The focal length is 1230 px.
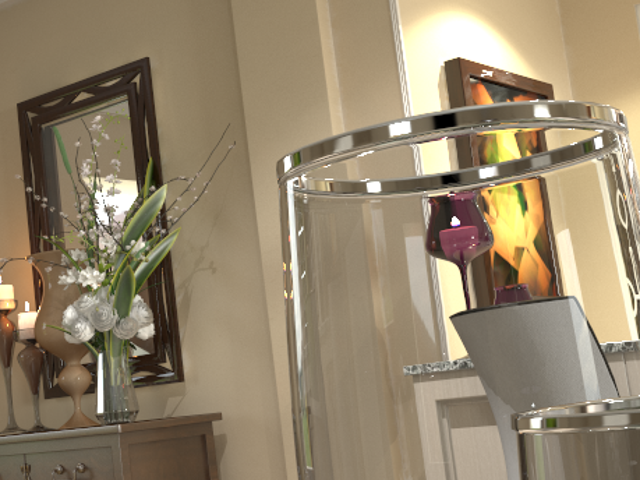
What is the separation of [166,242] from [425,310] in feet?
9.03

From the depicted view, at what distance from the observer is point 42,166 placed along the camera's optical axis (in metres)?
3.99

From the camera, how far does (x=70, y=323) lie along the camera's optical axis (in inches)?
131

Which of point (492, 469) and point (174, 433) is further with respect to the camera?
point (174, 433)

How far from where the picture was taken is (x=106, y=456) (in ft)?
10.6

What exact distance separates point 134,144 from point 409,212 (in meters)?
3.08

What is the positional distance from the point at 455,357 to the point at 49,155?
3.45 metres

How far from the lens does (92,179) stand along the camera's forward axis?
154 inches

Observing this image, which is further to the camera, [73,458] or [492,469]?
[73,458]

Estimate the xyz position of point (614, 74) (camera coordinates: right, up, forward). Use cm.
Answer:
(93, 53, 408)

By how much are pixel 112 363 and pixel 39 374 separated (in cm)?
52

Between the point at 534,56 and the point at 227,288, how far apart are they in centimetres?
124

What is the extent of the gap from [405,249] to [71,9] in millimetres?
3436

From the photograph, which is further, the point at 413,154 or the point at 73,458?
the point at 73,458

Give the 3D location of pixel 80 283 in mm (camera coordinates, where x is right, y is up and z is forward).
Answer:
(-715, -131, 3637)

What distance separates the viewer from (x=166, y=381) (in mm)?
3650

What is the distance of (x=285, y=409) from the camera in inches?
133

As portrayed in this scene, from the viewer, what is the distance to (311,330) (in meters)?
0.79

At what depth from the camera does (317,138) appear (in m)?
3.34

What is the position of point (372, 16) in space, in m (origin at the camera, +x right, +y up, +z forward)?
(0.14, 0.60, 3.32)

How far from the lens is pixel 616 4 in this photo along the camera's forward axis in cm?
409

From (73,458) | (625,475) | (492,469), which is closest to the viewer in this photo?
(625,475)

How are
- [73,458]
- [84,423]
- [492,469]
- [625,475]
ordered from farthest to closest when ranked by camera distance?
1. [84,423]
2. [73,458]
3. [492,469]
4. [625,475]
